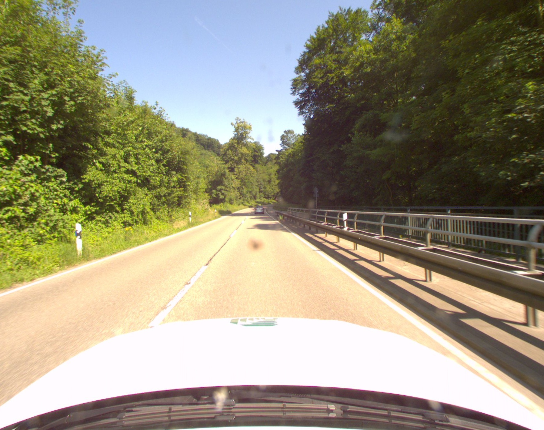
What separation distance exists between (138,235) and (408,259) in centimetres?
1212

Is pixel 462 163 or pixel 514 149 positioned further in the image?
pixel 462 163

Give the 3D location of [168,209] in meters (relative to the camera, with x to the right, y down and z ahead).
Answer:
(-8.17, -0.45, 22.50)

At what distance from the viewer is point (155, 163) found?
17.7 meters

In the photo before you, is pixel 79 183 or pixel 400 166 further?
pixel 400 166

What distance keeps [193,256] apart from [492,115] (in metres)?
11.2

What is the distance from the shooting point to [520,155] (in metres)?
11.2

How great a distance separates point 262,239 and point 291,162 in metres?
55.5

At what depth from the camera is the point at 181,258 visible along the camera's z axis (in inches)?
349

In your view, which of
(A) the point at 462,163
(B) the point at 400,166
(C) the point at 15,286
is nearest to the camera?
(C) the point at 15,286

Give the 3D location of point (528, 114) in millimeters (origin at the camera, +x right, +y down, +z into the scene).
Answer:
(7652, -2990, 9387)

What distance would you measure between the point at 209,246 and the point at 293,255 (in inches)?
159

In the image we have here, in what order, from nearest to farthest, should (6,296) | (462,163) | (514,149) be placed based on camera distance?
(6,296) < (514,149) < (462,163)

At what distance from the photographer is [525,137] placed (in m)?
10.1

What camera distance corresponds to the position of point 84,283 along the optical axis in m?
5.95

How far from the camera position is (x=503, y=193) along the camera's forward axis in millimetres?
16779

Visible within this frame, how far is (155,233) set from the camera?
15.8m

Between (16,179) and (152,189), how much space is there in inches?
461

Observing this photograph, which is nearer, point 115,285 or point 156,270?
point 115,285

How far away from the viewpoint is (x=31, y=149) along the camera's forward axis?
30.0ft

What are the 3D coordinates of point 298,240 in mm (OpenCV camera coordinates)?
(1098, 1105, 13300)

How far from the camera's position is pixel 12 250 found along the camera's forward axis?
7619mm

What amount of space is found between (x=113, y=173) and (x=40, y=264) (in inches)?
259
